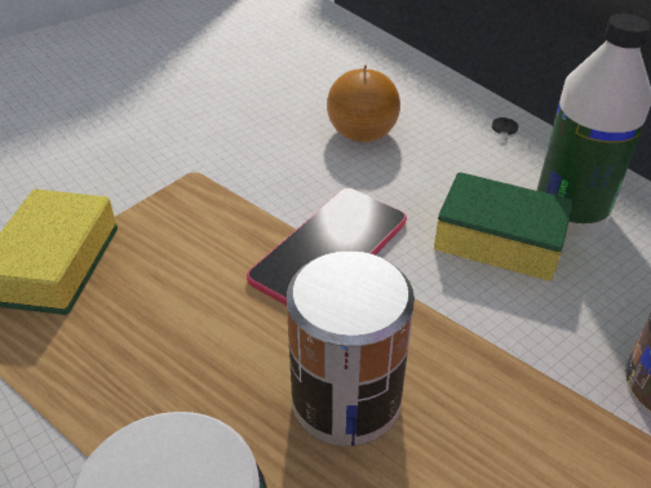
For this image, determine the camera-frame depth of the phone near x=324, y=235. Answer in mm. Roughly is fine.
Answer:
586 millimetres.
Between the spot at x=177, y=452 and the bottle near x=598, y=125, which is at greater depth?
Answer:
The bottle near x=598, y=125.
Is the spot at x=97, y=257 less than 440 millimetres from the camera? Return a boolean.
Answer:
False
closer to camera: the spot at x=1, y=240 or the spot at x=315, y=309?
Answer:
The spot at x=315, y=309.
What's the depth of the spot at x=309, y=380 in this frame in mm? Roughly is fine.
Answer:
410 millimetres.
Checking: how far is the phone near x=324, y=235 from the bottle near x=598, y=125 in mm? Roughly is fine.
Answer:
235 millimetres.
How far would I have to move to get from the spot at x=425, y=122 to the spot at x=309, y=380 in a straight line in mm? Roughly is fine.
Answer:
402 millimetres.
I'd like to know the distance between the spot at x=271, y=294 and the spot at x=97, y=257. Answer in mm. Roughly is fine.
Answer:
147 millimetres.
